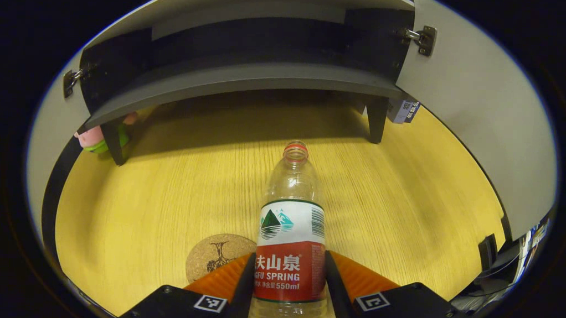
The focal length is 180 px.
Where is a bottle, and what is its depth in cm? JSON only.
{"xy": [287, 308], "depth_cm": 8.4}
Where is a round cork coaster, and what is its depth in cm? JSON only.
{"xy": [221, 248], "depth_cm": 14.0}
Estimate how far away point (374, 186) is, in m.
0.224
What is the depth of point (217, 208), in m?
0.183
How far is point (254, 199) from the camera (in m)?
0.195
